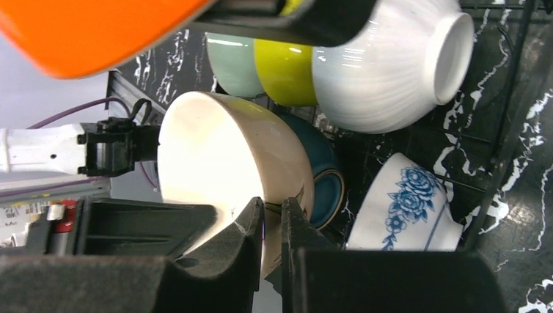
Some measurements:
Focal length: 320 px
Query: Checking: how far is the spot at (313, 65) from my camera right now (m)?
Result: 0.200 metres.
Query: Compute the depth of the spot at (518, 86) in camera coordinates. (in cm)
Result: 22.5 centimetres.
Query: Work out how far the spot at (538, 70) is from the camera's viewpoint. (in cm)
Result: 21.6 centimetres.
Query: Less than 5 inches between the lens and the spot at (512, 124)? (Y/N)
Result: N.
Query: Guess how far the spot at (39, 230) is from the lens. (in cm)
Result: 18.1 centimetres.
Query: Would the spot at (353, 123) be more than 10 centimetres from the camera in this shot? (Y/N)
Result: Y.
